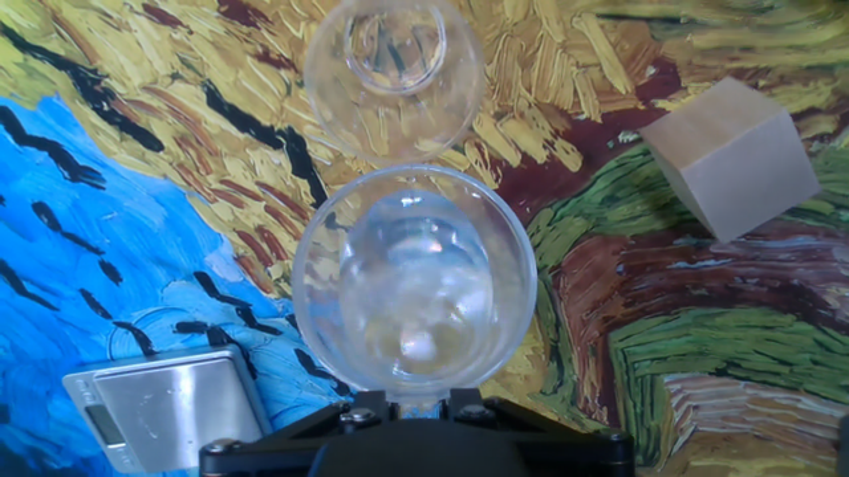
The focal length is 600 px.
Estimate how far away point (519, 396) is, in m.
0.468
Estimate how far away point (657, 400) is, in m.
0.478
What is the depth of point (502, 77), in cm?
34.2
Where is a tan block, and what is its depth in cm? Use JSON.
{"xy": [726, 146], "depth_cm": 30.7}
